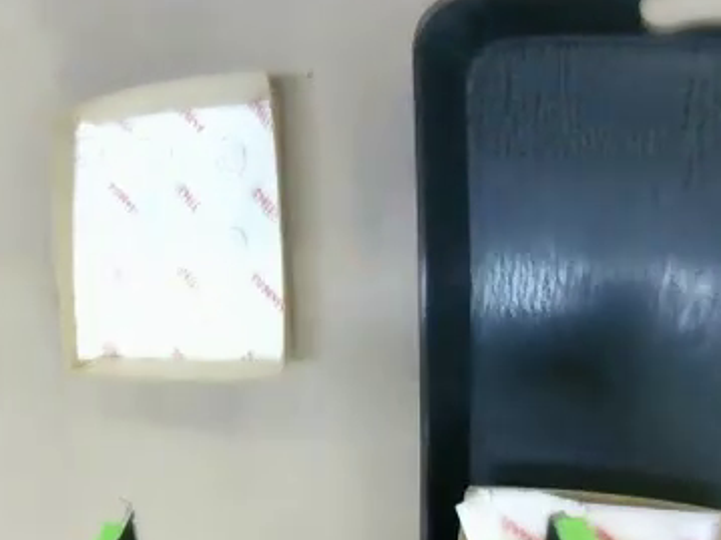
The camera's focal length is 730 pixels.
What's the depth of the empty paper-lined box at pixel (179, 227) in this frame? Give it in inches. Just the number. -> 15.0
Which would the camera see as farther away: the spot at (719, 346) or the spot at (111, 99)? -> spot at (111, 99)
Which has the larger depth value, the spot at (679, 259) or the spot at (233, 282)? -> spot at (233, 282)
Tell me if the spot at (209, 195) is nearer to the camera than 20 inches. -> Yes
